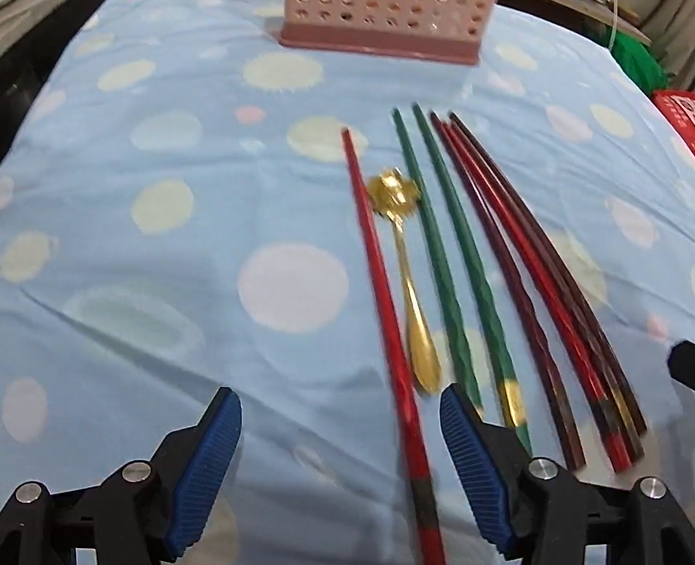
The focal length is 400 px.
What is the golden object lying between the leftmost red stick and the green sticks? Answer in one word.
Spoon
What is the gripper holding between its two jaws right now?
Nothing, its jaws are open
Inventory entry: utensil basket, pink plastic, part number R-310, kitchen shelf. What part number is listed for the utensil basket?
The utensil basket's part number is R-310.
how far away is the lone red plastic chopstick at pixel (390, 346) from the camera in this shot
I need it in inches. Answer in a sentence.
From the look of it, the lone red plastic chopstick at pixel (390, 346) is 6.5 inches from the camera.
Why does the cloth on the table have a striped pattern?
The cloth isn't striped; it has a pattern of dots.
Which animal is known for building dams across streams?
Beavers are known for building dams across streams.
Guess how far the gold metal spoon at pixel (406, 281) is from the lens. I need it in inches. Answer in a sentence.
Relative to the camera, the gold metal spoon at pixel (406, 281) sits at a depth of 7.3 inches.
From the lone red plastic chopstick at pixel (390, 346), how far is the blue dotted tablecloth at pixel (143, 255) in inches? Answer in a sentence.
The vector from the lone red plastic chopstick at pixel (390, 346) to the blue dotted tablecloth at pixel (143, 255) has a length of 4.9 inches.
